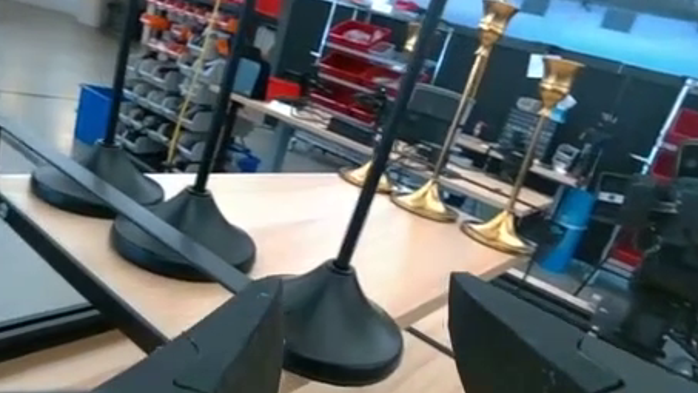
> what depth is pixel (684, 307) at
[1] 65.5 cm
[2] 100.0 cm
[1]
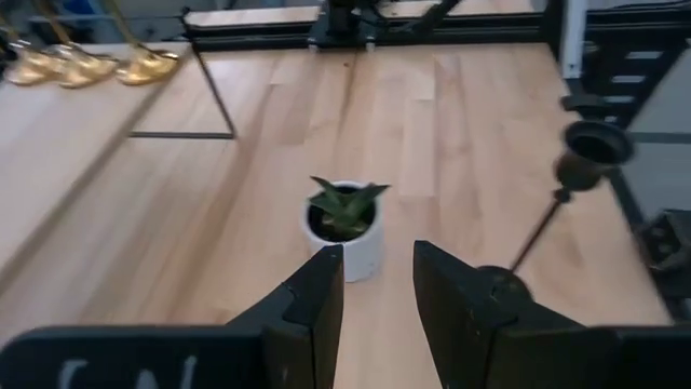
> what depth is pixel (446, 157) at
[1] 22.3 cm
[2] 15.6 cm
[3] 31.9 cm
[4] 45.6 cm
[4]
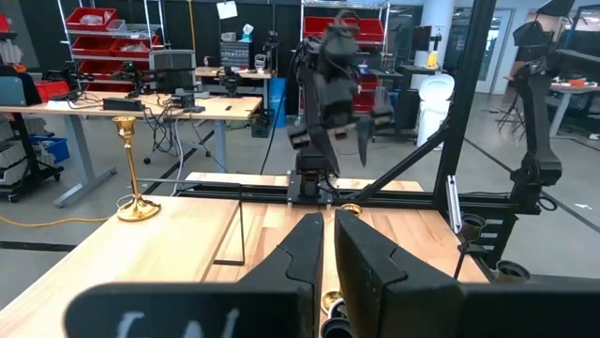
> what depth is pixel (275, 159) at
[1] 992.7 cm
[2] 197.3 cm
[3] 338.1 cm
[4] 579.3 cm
[3]
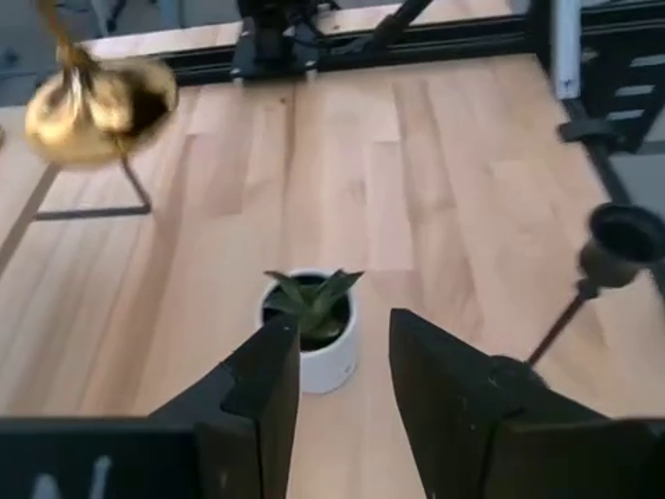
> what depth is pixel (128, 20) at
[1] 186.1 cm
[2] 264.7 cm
[2]
